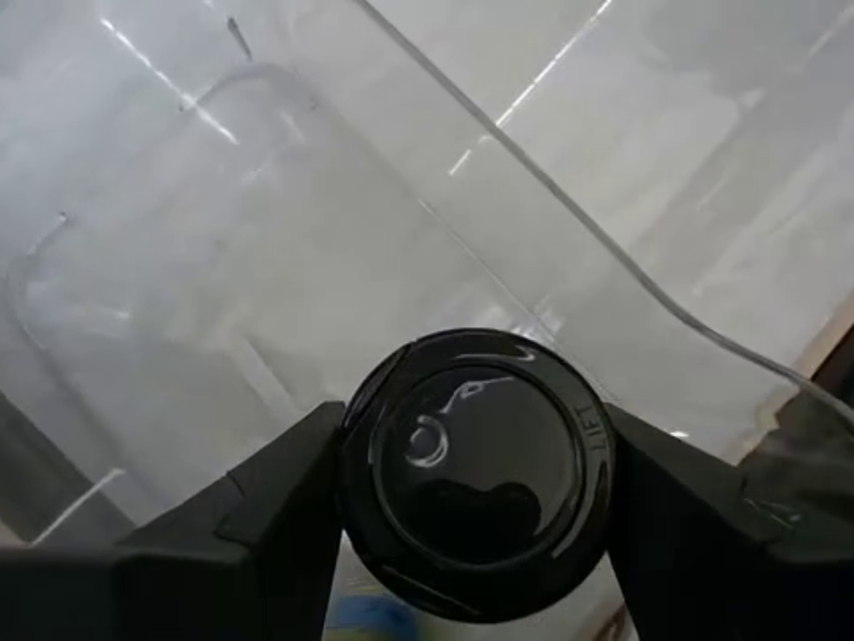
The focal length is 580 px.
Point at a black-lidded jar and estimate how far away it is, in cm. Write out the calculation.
Location: (474, 470)
Endpoints: (340, 477), (611, 477)
Size in the image = 611 − 340 = 271 px
True size ≈ 4.0 cm
Distance from the camera = focal length × true size ÷ size in the image = 580 × 4.0 ÷ 271 = 8.6 cm
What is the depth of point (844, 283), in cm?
20.5
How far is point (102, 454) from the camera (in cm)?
22.1
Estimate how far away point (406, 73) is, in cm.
22.6
